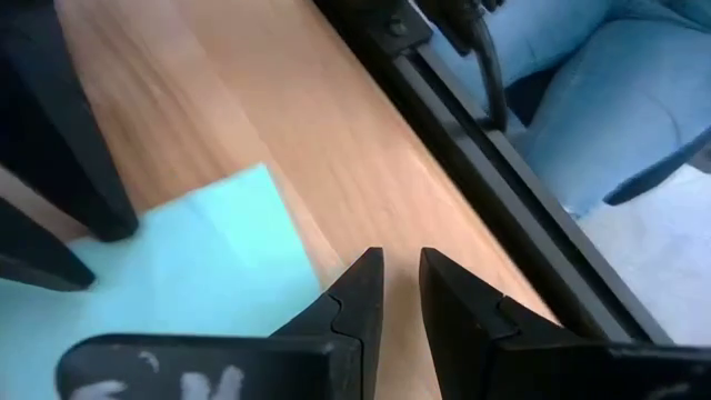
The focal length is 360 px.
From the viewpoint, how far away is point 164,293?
0.097 m

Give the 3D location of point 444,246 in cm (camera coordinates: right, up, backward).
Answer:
(2.7, -1.3, -11.3)

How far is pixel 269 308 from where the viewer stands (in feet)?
0.325

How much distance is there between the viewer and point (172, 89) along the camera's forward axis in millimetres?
120

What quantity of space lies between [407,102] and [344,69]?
26mm

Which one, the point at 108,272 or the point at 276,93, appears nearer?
the point at 108,272

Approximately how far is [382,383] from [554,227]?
2.93 inches

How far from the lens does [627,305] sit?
0.110 metres

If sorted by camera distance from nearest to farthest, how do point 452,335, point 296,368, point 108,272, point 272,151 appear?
point 296,368 < point 452,335 < point 108,272 < point 272,151

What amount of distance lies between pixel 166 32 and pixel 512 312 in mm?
141

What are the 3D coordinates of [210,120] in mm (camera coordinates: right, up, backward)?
(-48, 27, -117)

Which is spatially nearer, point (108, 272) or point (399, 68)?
point (108, 272)

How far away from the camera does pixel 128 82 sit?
11.8cm

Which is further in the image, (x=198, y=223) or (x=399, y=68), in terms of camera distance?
(x=399, y=68)

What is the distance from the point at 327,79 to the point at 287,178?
0.139 feet

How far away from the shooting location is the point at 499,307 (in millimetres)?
67

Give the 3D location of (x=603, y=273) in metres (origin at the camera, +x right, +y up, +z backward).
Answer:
(0.077, -0.022, -0.112)

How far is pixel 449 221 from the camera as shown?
0.383 ft

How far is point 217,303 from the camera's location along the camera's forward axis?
9.7 cm

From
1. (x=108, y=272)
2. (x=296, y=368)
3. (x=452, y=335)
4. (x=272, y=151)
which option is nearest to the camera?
(x=296, y=368)

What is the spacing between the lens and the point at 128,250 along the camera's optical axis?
0.324ft

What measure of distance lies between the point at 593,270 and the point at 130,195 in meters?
0.144

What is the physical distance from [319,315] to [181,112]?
8.8 cm
